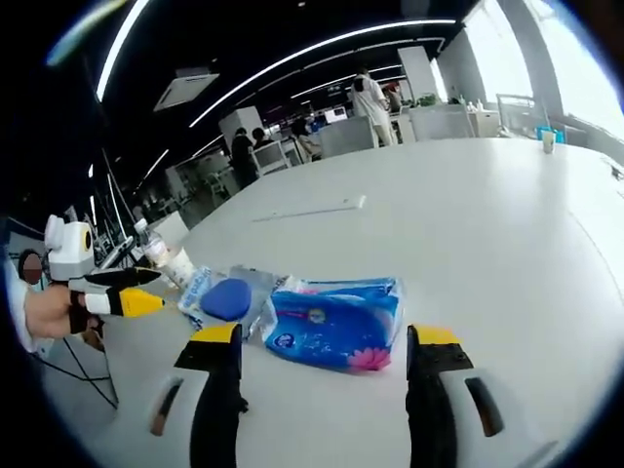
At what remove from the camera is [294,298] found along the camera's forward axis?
7.83 inches

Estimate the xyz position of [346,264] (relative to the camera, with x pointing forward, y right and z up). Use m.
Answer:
(0.271, 0.035, -0.037)

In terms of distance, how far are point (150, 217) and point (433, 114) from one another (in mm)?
5717

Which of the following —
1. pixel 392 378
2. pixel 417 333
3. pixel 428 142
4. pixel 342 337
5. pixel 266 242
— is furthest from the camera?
pixel 428 142

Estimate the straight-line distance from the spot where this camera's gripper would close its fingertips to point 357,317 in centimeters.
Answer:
5.9

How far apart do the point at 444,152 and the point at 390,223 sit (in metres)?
0.46

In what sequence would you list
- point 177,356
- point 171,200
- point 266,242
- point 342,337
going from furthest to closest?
point 171,200, point 266,242, point 177,356, point 342,337

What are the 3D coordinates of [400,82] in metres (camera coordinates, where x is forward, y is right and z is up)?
(3.871, 2.047, 3.974)

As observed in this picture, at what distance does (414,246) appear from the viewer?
0.25 metres

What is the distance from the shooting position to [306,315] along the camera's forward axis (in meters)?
0.20

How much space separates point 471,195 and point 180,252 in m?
0.56

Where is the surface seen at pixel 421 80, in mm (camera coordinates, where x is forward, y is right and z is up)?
(3444, 2458, 3807)

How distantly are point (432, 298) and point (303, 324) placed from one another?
13.5 cm

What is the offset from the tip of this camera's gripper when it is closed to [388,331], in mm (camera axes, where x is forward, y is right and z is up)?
(27, 46, -24)

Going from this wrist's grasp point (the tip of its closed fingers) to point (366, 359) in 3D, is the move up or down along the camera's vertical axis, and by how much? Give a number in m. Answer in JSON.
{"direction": "down", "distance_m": 0.045}

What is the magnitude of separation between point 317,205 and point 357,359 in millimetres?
381

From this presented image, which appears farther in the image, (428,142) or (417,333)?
(428,142)

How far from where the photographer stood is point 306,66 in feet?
12.20

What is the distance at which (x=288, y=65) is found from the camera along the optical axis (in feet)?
11.14

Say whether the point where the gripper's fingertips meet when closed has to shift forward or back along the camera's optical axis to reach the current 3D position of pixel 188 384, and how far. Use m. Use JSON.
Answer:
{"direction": "back", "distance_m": 0.080}

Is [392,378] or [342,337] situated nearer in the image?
[392,378]

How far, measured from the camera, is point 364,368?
0.14 metres

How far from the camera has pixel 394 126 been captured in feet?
8.14

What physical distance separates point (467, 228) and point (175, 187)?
5.85 meters

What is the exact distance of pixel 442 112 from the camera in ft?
3.33

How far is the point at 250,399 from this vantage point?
0.14 m
